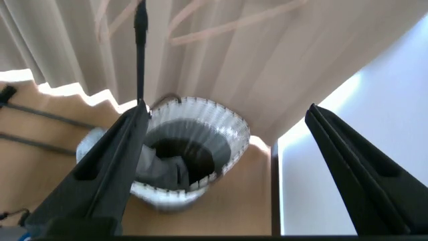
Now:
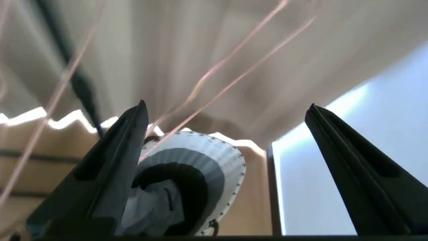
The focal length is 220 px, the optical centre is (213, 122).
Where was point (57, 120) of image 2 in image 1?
[89, 96]
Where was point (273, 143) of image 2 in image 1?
[278, 140]
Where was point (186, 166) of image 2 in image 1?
[197, 143]
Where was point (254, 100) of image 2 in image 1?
[262, 91]
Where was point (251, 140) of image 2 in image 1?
[258, 136]
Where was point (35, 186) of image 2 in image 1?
[65, 145]
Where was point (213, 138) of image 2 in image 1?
[225, 108]
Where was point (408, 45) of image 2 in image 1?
[390, 37]
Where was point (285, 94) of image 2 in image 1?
[290, 85]
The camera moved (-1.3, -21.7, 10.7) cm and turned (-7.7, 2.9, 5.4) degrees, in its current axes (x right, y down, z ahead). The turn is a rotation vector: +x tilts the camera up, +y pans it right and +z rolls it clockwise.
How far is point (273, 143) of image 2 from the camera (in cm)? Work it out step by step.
Match in image 1: (278, 140)
Lens distortion: small
Corrected for the turn = (278, 140) rotated by (7.7, -2.9, -5.4) degrees = (266, 105)
Shift in y = 105 - 143 = -38 px
Pixels from centre = 105 - 122 = -17 px
Depth = (focal length × move down - pixels from centre × move ahead) / shift = (220 × (-21.7) - (-17) × 10.7) / (-38) = (-4774 - (-181.9)) / (-38) = -4592.1 / (-38) = 120.8 cm
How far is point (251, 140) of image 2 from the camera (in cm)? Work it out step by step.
Match in image 1: (258, 136)
Lens distortion: small
Corrected for the turn = (258, 136) rotated by (7.7, -2.9, -5.4) degrees = (246, 103)
Shift in y = 103 - 140 = -37 px
Pixels from centre = 103 - 122 = -19 px
Depth = (focal length × move down - pixels from centre × move ahead) / shift = (220 × (-21.7) - (-19) × 10.7) / (-37) = (-4774 - (-203.3)) / (-37) = -4570.7 / (-37) = 123.5 cm
